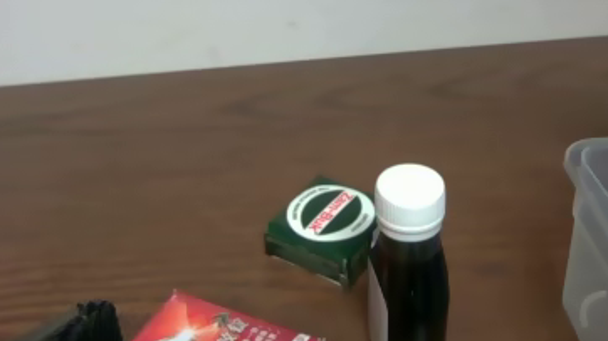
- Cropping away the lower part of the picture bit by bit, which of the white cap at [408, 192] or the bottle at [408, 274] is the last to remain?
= the white cap
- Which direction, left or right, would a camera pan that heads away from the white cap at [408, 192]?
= left
